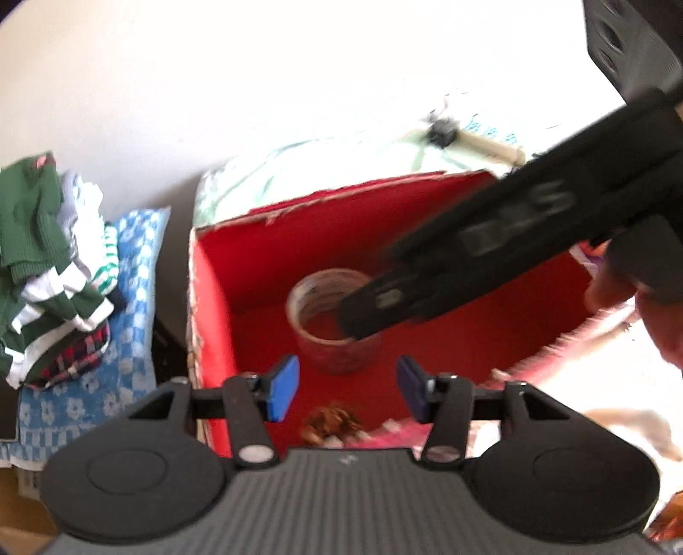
> distance camera the spot at pixel [106, 224]
391 mm
> depth from camera for the spot at pixel [117, 159]
436 mm
> Is it the case that the spot at pixel [347, 13] lies farther from the camera than the spot at pixel [486, 82]?
no
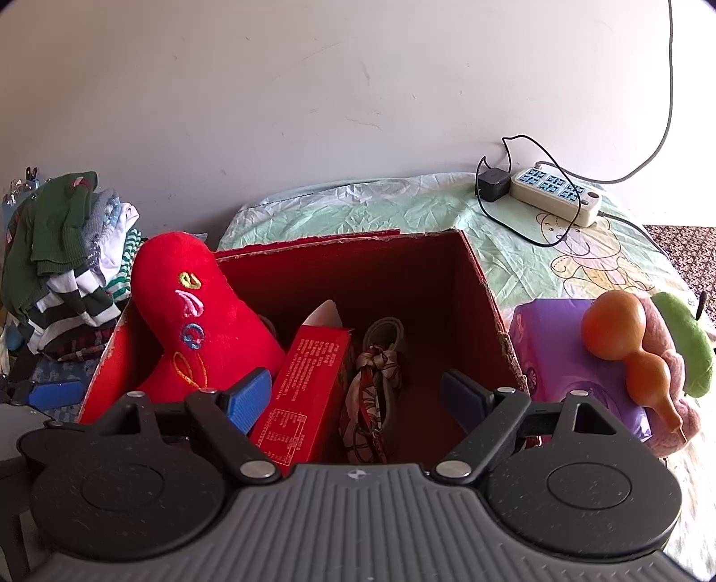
> distance camera the spot at pixel [505, 117]
505 mm
> depth from camera for the spot at pixel [424, 432]
261 mm
> Is it the case that the spot at pixel [444, 363] lies farther from the camera than the spot at pixel [557, 415]?
yes
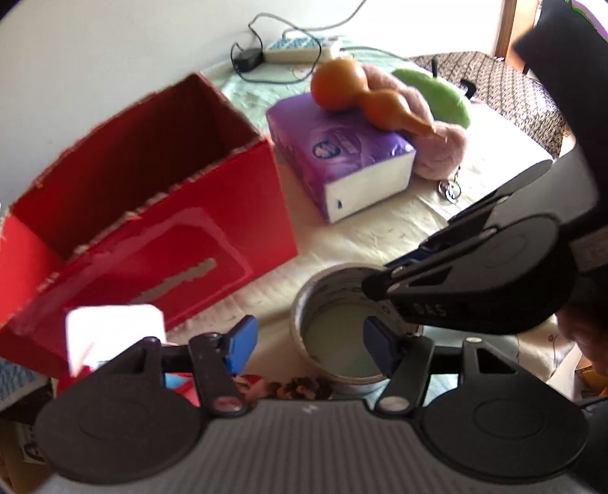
> distance camera the spot at pixel [176, 174]
313 mm
> depth from camera for the spot at pixel [120, 286]
156 mm
> Is it the case that the spot at pixel [322, 98] lies farther from the camera than the spot at pixel [91, 303]?
yes
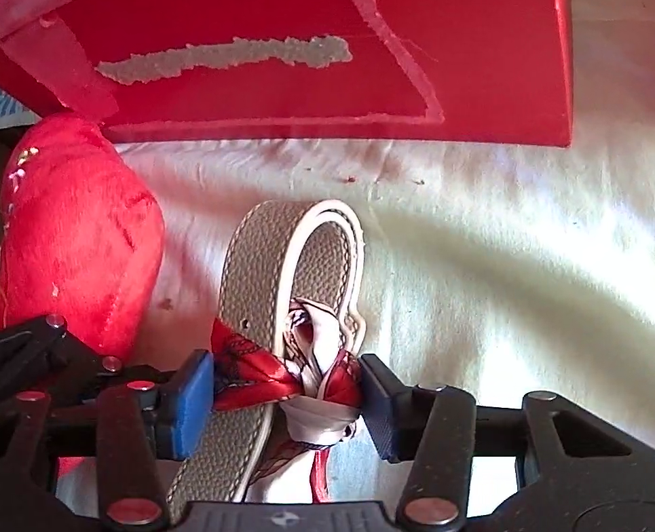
> distance camera the spot at pixel [39, 237]
166 mm
> depth from camera for the spot at pixel [530, 378]
141 mm
> Is it the case that the spot at pixel [476, 251] lies farther from the camera than the spot at pixel [252, 353]?
yes
